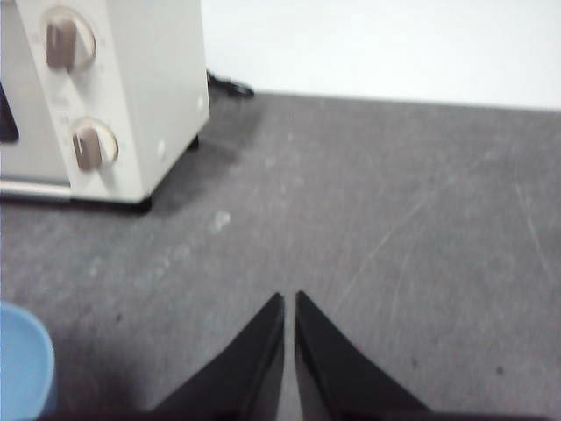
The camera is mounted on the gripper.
### Is the blue bowl located at (28, 377) on the left or right of the gripper as seen in the photo? Use a full sentence.
From the hand's current position, the blue bowl located at (28, 377) is to the left.

### Project the fingertip-to-blue bowl located at (28, 377) vector onto the approach axis: how long is it? Round it. Use a full sentence.
Along the gripper's pointing direction, the blue bowl located at (28, 377) lies ahead of the fingertips by 5 centimeters.

### For the hand to aim right at the blue bowl located at (28, 377), up or down according to its camera? Use a full sentence.
The gripper, to aim squarely at the blue bowl located at (28, 377), must move in the image down.

